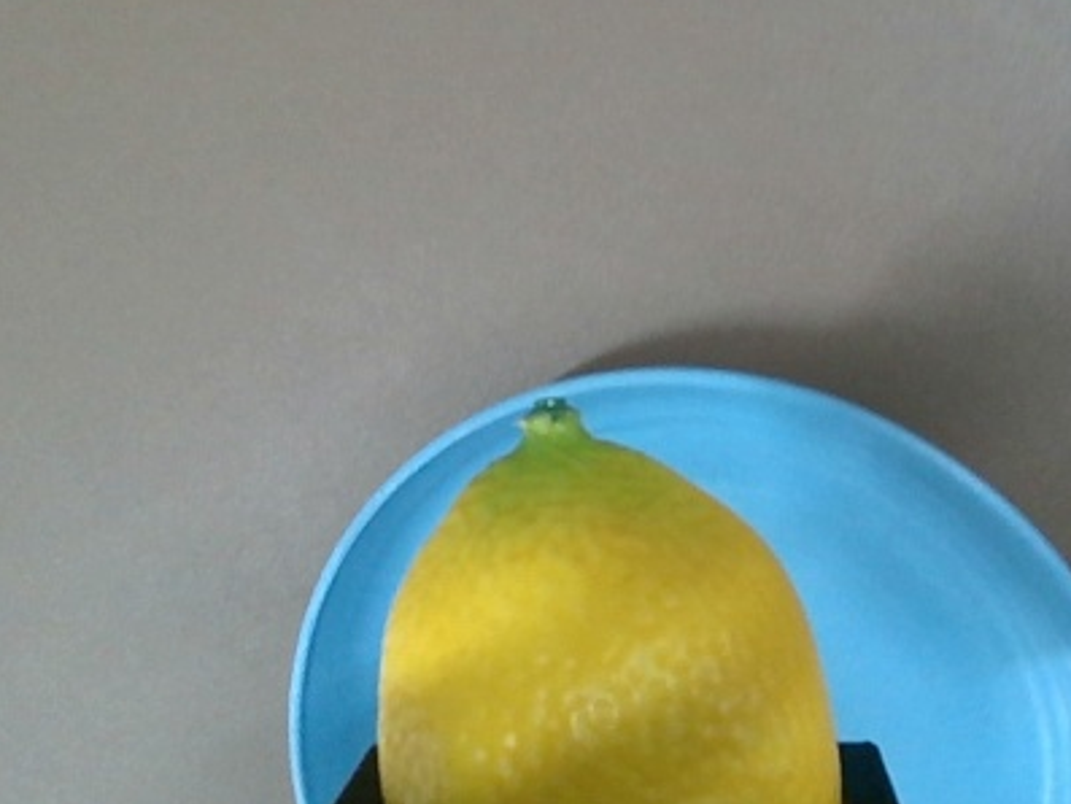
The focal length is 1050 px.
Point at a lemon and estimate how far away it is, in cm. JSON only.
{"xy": [608, 735], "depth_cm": 11.5}
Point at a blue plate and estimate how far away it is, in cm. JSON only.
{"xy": [972, 659], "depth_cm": 22.3}
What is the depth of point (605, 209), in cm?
23.2
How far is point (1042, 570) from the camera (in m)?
0.210
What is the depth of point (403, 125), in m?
0.239
